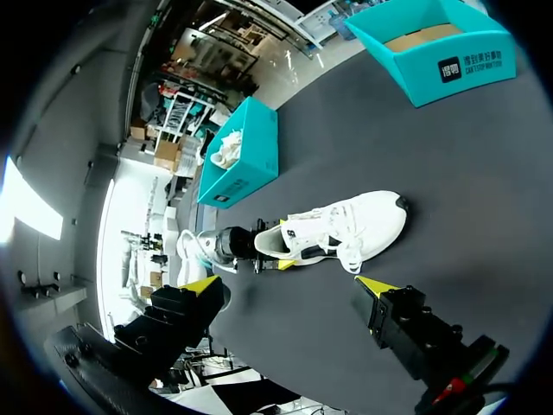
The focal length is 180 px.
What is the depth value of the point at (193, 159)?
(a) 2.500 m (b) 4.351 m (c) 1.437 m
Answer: a
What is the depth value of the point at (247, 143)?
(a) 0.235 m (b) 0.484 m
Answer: b
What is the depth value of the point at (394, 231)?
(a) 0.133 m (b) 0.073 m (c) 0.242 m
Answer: c
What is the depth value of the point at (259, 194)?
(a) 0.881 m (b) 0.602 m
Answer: b
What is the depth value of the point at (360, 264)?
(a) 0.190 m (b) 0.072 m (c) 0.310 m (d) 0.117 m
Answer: c
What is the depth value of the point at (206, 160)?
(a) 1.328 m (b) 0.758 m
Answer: b
